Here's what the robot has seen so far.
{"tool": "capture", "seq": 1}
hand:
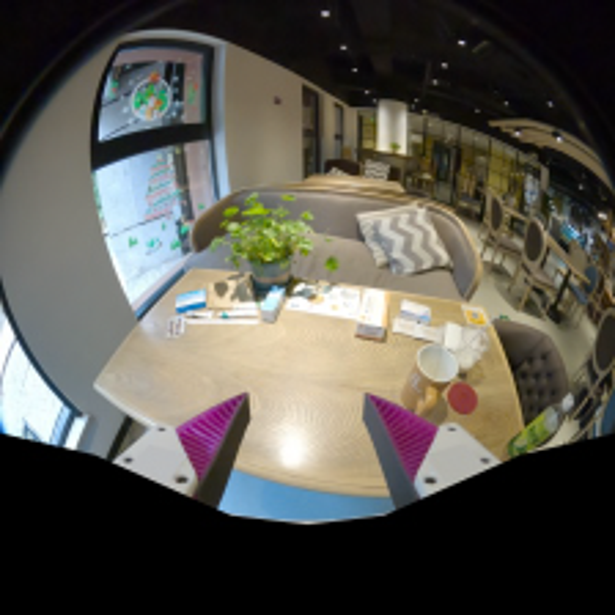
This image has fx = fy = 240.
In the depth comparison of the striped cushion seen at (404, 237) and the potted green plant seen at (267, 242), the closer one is the potted green plant.
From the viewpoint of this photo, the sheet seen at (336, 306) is 72.5 centimeters away.
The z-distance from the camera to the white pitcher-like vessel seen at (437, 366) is 42.7 centimeters.
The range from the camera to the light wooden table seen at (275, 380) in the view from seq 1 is 51.9 centimeters.
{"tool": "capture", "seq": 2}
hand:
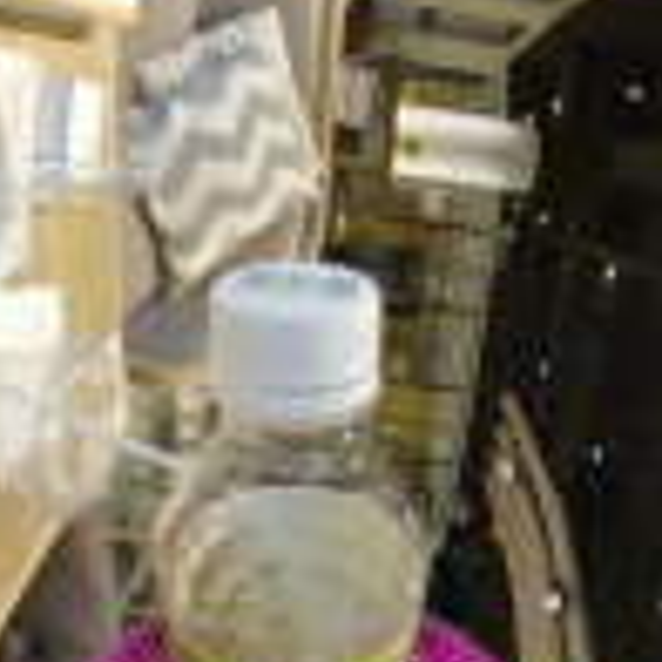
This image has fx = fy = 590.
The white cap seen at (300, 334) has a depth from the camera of 7.9 centimeters.
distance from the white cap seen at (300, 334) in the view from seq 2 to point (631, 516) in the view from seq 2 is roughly 363.6 centimeters
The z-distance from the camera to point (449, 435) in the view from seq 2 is 699.9 centimeters.
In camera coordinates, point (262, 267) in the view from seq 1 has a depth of 70.2 centimeters.
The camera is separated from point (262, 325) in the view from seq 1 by 65.7 centimeters.
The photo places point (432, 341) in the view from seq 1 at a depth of 59.9 centimeters.
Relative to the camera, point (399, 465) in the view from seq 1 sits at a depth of 7.4 centimeters.
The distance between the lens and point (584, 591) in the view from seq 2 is 346.3 centimeters.
